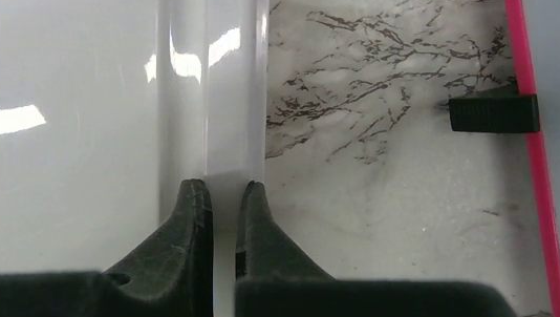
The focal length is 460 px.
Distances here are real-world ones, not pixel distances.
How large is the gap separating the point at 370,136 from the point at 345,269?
0.203 ft

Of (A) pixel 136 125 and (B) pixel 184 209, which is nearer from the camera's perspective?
(B) pixel 184 209

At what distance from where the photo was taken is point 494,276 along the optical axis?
0.20m

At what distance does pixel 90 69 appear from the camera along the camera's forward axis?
138mm

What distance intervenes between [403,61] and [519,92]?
46 mm

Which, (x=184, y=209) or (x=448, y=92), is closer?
(x=184, y=209)

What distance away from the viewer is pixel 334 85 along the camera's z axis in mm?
198

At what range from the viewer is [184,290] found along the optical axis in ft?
0.21

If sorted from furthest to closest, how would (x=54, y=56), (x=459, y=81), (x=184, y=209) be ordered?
1. (x=459, y=81)
2. (x=54, y=56)
3. (x=184, y=209)

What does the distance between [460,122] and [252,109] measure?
82 mm

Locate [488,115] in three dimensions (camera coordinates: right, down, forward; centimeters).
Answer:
(7.3, -1.5, 16.5)

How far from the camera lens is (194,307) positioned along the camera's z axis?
6.2 cm

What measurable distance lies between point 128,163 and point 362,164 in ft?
0.34

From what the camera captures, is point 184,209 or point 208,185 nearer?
point 184,209

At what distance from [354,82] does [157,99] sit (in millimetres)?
91

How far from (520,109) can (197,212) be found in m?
0.11

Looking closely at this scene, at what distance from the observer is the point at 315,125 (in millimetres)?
202

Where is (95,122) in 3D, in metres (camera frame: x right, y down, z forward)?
(-0.059, -0.012, 0.142)

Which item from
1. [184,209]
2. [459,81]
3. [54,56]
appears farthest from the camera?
[459,81]

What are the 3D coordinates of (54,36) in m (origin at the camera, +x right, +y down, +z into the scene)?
(-0.070, -0.038, 0.134)

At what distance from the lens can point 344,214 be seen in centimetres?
20.8

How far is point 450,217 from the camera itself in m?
0.20

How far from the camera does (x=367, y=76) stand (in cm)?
19.6
